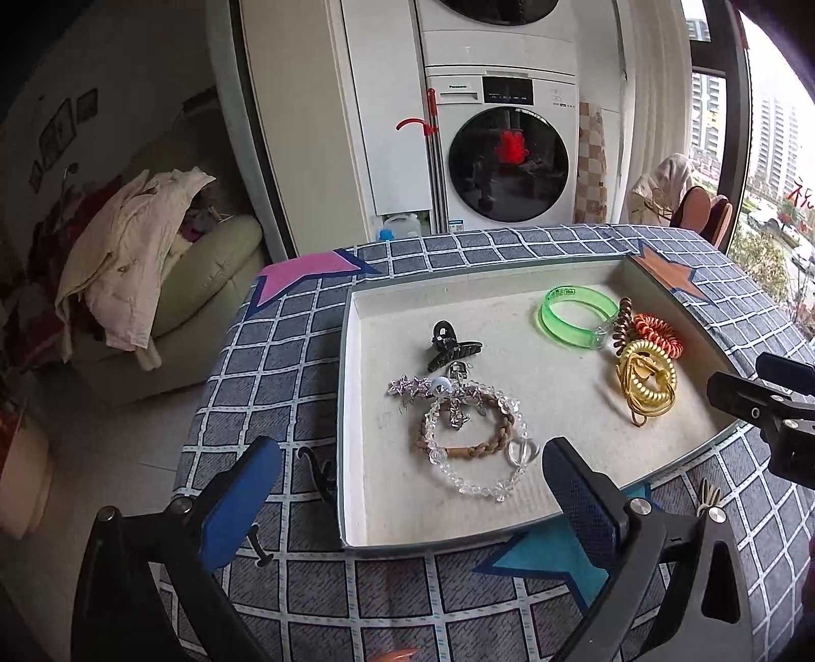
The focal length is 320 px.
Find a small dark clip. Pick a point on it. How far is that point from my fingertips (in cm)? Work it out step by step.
Where the fingertips would meet: at (410, 430), depth: about 13.1 cm
Small dark clip: at (451, 350), depth: about 22.3 cm
Ahead = object depth - fingertip depth = 22.3 - 13.1 = 9.2 cm
Right of the fingertips: about 2.9 cm
Down from the fingertips: about -3.3 cm
Total distance = sqrt(ahead^2 + right^2 + down^2) = sqrt(9.2^2 + 2.9^2 + (-3.3)^2) = 10.2 cm
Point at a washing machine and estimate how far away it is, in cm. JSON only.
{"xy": [508, 125], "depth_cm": 92.8}
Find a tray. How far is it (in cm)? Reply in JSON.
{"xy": [395, 502], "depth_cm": 16.4}
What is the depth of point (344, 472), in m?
0.15
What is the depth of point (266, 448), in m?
0.10
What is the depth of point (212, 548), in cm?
5.4
